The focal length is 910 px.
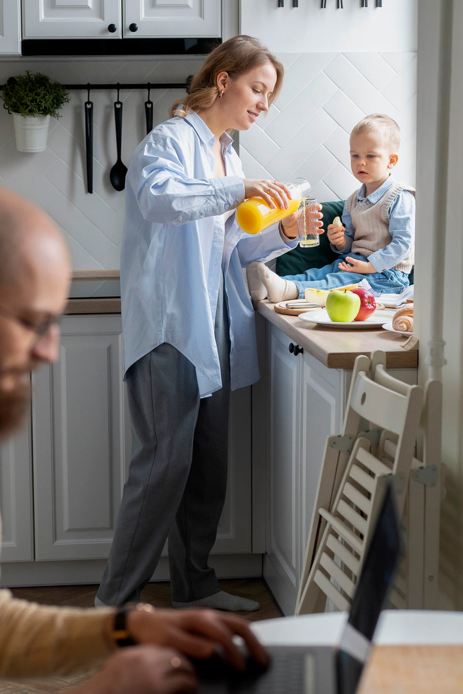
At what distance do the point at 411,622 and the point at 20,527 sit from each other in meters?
1.97

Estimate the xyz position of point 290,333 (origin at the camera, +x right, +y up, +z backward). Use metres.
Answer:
(0.15, 0.04, -2.30)

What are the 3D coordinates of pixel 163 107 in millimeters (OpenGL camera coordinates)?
(-248, 872, -3274)

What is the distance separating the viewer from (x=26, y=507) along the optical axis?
2860 mm

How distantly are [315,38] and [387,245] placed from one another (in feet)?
2.55

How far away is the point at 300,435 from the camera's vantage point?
7.98ft

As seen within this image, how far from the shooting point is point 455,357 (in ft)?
5.82

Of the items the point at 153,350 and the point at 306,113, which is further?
the point at 306,113

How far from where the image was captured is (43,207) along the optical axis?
336 cm

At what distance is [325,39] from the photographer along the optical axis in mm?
3017

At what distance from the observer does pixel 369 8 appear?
301cm

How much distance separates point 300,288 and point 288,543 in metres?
0.75

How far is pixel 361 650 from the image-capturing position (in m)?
0.87

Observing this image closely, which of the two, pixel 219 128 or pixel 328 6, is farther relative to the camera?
pixel 328 6

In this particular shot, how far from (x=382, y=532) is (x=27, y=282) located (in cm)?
40

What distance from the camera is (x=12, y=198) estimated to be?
84cm

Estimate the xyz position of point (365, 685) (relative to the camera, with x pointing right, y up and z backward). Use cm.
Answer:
(14, -35, -96)

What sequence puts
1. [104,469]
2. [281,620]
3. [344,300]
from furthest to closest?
[104,469] > [344,300] > [281,620]

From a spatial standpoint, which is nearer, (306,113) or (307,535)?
(307,535)

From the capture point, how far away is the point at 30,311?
0.83 metres

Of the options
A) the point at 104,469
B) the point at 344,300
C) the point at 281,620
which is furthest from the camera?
the point at 104,469

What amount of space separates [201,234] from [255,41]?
0.56m

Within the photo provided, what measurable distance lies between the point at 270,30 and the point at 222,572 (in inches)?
70.9
